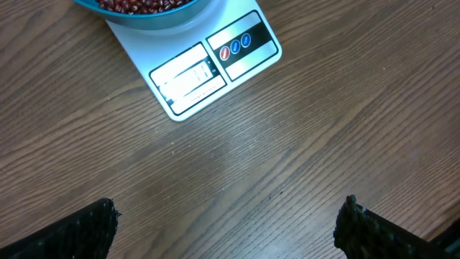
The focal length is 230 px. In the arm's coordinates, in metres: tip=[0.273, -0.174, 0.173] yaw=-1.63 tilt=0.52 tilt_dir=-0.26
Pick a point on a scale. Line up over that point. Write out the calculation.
Scale: pixel (195, 58)
Where the gripper would land: (212, 165)
Error right in the picture ≈ -0.021 m
Error up in the picture ≈ 0.120 m
Picture right, in the arm's axes = (cos(yaw), sin(yaw)) = (cos(-1.63), sin(-1.63)) = (-0.059, -0.998)
Picture up, in the arm's axes = (-sin(yaw), cos(yaw)) = (0.998, -0.059)
Move = error right × picture right + error up × picture up = -0.021 × (-0.059, -0.998) + 0.120 × (0.998, -0.059) = (0.121, 0.014) m
New position = tip + move = (0.273, -0.174) + (0.121, 0.014) = (0.394, -0.160) m
Length of the move = √(0.121² + 0.014²) = 0.122 m
Lined up before moving (within 0.02 m)? 0.122 ≥ 0.02, so no
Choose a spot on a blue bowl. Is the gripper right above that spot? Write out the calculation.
Blue bowl: pixel (160, 21)
Where the gripper would land: (212, 165)
Error right in the picture ≈ -0.050 m
Error up in the picture ≈ 0.132 m
Picture right, in the arm's axes = (cos(yaw), sin(yaw)) = (cos(-1.63), sin(-1.63)) = (-0.059, -0.998)
Picture up, in the arm's axes = (-sin(yaw), cos(yaw)) = (0.998, -0.059)
Move = error right × picture right + error up × picture up = -0.050 × (-0.059, -0.998) + 0.132 × (0.998, -0.059) = (0.135, 0.042) m
New position = tip + move = (0.273, -0.174) + (0.135, 0.042) = (0.408, -0.132) m
Length of the move = √(0.135² + 0.042²) = 0.141 m
Lined up (within 0.02 m)? 0.141 ≥ 0.02, so no
